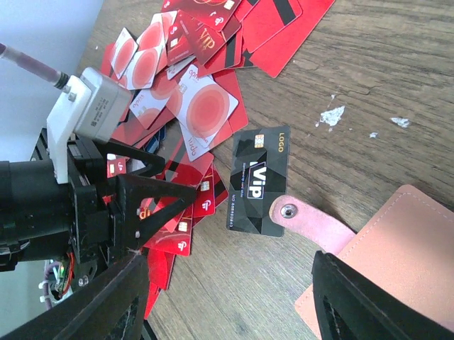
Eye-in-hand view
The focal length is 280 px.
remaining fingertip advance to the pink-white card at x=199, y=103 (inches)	8.2
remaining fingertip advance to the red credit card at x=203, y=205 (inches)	5.7
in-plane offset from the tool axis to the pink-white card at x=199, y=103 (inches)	left 1.2, up 0.6
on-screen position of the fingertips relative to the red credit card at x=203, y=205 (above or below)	below
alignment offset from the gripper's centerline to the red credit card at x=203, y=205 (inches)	left 0.9, down 2.6
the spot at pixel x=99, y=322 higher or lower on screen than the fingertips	lower
